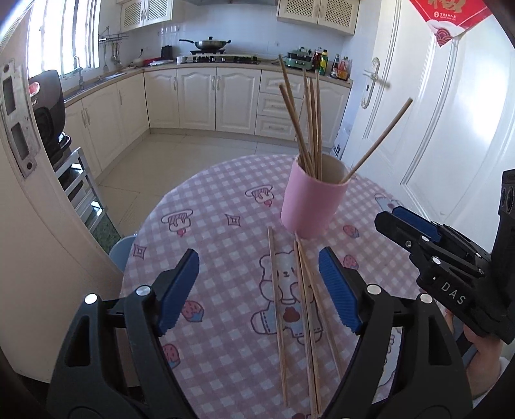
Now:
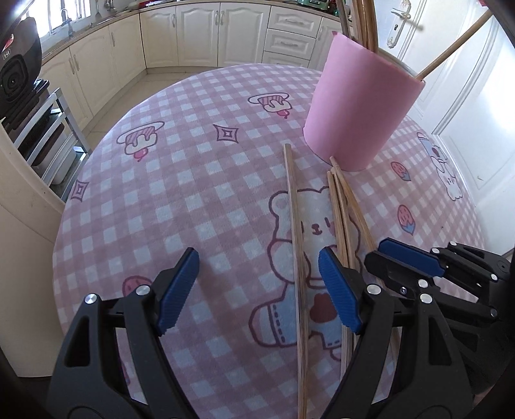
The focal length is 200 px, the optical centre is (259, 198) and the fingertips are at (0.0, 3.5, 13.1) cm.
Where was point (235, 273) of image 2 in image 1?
[242, 297]
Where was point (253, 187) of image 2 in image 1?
[250, 253]
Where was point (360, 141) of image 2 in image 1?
[311, 222]
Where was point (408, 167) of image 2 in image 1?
[358, 226]
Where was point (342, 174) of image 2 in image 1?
[301, 243]
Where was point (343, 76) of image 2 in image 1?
[297, 189]
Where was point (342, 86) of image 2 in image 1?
[297, 194]
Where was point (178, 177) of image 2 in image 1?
[208, 248]
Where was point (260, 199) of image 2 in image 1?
[254, 259]
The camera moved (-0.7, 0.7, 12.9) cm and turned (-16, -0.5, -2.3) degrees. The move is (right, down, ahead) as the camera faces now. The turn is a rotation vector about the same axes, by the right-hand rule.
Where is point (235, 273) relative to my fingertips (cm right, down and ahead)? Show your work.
Same point in image 1: (242, 297)
Lens distortion: too large to triangulate
Depth by eye ≈ 11.8 cm
Right of the camera ≈ -1.5 cm
Down from the camera ≈ 4.7 cm
From the fingertips = (right, down, depth) − fingertips = (-1.5, 4.7, 11.8) − (0.0, 3.5, 13.1) = (-1.5, 1.2, -1.3) cm
Between the fingers? yes
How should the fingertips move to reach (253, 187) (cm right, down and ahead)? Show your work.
Same point in image 1: (250, 253)
Lens distortion: small
Without the rotation = (250, 253) rotated by (16, 0.5, 2.3) degrees = (251, 195)
Disparity in y = 195 − 187 = 8 px, too small to triangulate
Depth by eye ≈ 15.2 cm
Right of the camera = (x − centre x) × depth / focal length = (253 − 259) × 15.2 / 200 = -0.5 cm
Down from the camera = (y − centre y) × depth / focal length = (187 − 198) × 15.2 / 200 = -0.8 cm
From the fingertips = (right, down, depth) − fingertips = (-0.5, -0.8, 15.2) − (0.0, 3.5, 13.1) = (-0.5, -4.3, 2.1) cm
Between the fingers? no
